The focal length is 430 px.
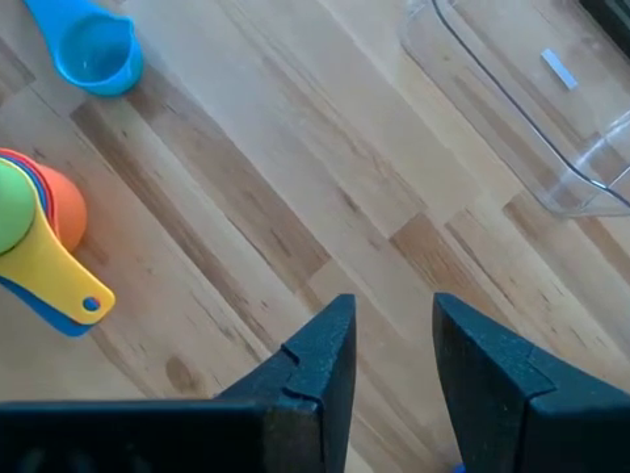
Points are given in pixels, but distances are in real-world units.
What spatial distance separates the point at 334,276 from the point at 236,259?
0.08 metres

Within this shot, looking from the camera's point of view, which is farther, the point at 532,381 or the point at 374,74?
the point at 374,74

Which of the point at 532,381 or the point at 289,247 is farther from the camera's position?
the point at 289,247

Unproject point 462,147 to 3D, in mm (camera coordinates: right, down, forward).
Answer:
(127, -76, 354)

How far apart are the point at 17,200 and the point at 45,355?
13.8 centimetres

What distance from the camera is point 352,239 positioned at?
352 mm

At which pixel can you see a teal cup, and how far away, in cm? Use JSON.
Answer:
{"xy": [96, 53], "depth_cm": 36.5}

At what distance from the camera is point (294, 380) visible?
0.06m

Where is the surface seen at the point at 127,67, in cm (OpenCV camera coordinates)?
(-13.8, -12.6, 33.2)

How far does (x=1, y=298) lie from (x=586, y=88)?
0.52 meters

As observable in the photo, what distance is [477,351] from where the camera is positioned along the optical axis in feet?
0.24

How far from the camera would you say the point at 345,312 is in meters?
0.09

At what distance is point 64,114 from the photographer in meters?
0.37

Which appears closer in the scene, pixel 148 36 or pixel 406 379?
pixel 406 379

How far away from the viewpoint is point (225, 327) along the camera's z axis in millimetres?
352

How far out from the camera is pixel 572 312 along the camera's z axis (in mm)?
341

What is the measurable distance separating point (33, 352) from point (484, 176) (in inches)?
15.46

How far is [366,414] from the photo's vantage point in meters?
0.34
